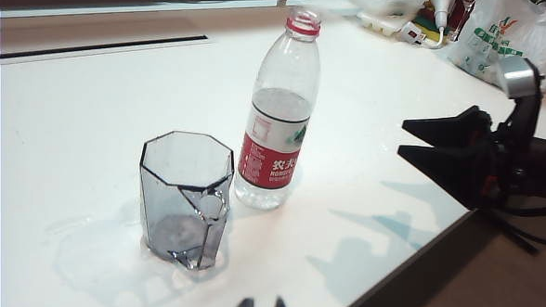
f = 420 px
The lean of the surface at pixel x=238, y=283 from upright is 90°.
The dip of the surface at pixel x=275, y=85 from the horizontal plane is 81°.
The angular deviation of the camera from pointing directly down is 54°.
